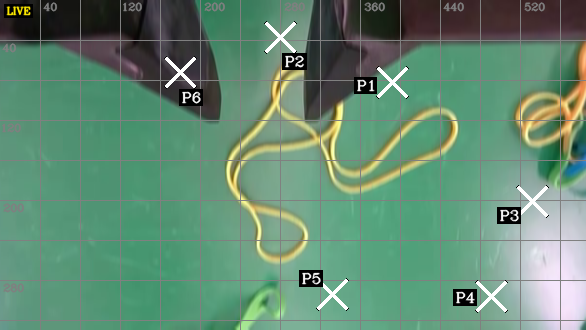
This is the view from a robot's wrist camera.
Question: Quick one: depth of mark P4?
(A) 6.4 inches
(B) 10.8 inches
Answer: B

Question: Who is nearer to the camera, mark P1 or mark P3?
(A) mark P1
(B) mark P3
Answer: A

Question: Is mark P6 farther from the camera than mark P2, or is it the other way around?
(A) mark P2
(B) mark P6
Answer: A

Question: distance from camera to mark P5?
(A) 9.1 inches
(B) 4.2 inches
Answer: A

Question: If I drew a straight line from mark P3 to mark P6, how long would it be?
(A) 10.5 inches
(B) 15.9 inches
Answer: A

